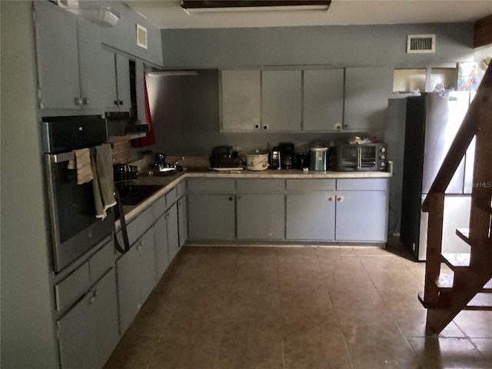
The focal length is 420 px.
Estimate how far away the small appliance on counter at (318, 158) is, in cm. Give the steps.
Edge pixels: (319, 142), (318, 171)
Real size ≈ 33.5 cm
Size in the image = sqrt((319 - 318)^2 + (171 - 142)^2) = 29 px
Distance from the camera = focal length * real size / size in the image = 420 * 33.5 / 29 = 485.2 cm
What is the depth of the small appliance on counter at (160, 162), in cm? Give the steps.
Edge pixels: (159, 153), (159, 169)
Real size ≈ 20.1 cm
Size in the image = 169 - 153 = 16 px
Distance from the camera = focal length * real size / size in the image = 420 * 20.1 / 16 = 527.6 cm
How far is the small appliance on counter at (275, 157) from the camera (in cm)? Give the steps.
Edge pixels: (275, 146), (276, 169)
Real size ≈ 27.7 cm
Size in the image = sqrt((276 - 275)^2 + (169 - 146)^2) = 23 px
Distance from the camera = focal length * real size / size in the image = 420 * 27.7 / 23 = 505.8 cm
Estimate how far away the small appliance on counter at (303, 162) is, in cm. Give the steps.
Edge pixels: (302, 152), (302, 170)
Real size ≈ 21.6 cm
Size in the image = 170 - 152 = 18 px
Distance from the camera = focal length * real size / size in the image = 420 * 21.6 / 18 = 504.0 cm
